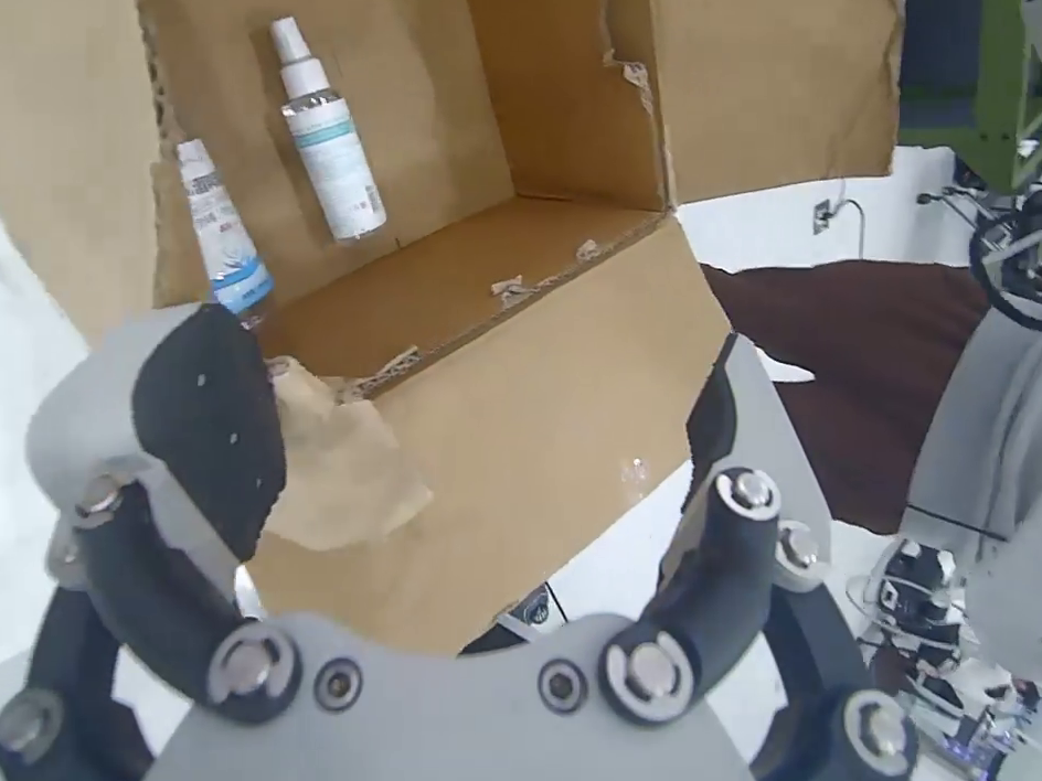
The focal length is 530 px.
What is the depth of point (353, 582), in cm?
22.1
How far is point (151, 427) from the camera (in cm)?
8.6
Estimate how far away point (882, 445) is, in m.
0.63
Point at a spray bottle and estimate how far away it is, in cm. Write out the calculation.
Pixel: (315, 113)
Endpoints: (278, 21), (366, 234)
Size in the image = √((366 − 278)² + (234 − 21)²) = 230 px
True size ≈ 13.4 cm
Depth = focal length × true size ÷ size in the image = 530 × 13.4 ÷ 230 = 30.9 cm
